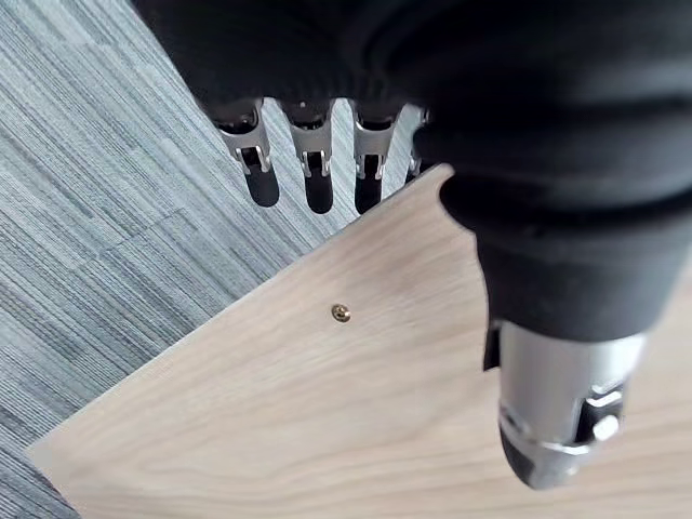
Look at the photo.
The real-world distance between the surface at (630, 453) and the surface at (216, 279) is approximately 33.9 in.
The real-world distance between the surface at (149, 343) and the surface at (593, 491) is approximately 29.0 in.
The real-world distance between the surface at (414, 462) and the surface at (94, 463) is approximately 13.0 in.
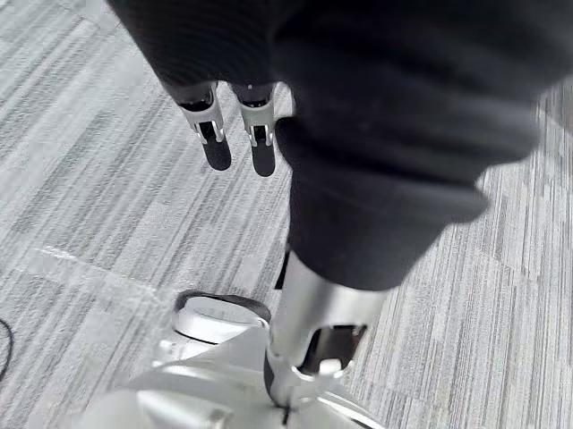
The real-world distance between the surface at (323, 338) and the surface at (93, 308) is approximately 22.2 in.
The real-world distance between the surface at (536, 399) and the surface at (196, 235) is approximately 45.6 in.
The real-world distance between the surface at (77, 341) and the surface at (185, 132) is approximately 17.6 in.
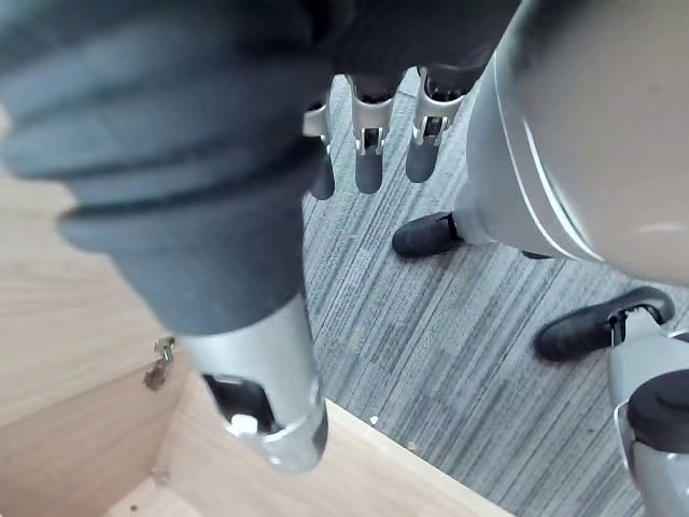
The real-world distance between the surface at (603, 148) and the surface at (307, 265) is approximately 22.5 in.
The real-world distance between the surface at (587, 117) and the surface at (418, 329) is approximately 20.8 in.
The real-world distance between the surface at (402, 444) and the surface at (451, 71) is approximately 26.5 in.
